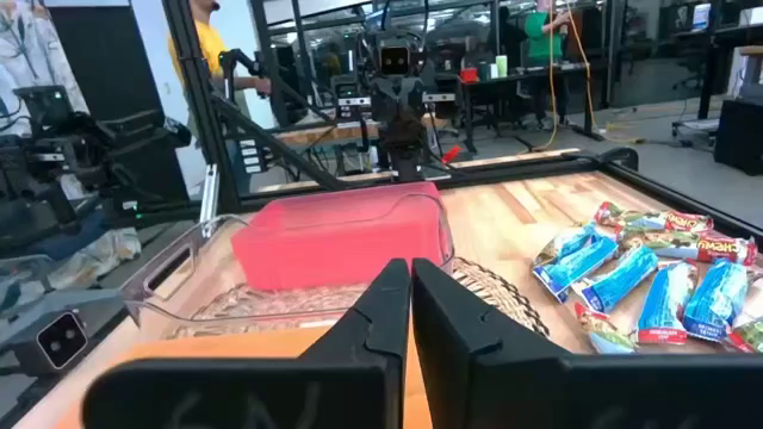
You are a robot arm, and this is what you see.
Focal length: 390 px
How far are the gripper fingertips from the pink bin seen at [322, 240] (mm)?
325 mm
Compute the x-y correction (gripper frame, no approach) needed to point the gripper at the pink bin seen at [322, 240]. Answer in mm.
left by 73 mm, down by 123 mm
